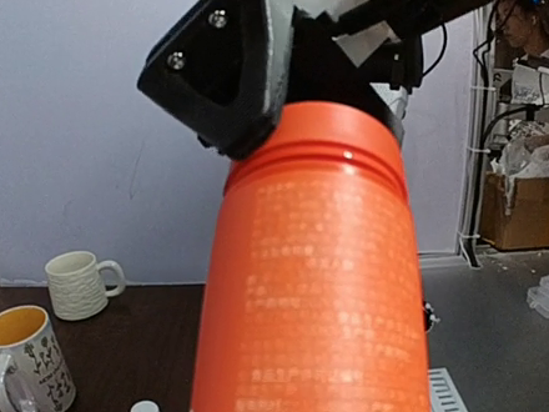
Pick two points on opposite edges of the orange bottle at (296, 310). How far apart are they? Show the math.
True size ~ 4.7 cm
Opposite edges: (204, 310), (421, 310)
Apparent size = 421 - 204 = 217 px
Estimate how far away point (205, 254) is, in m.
0.787
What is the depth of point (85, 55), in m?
0.636
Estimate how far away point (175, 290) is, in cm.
71.1
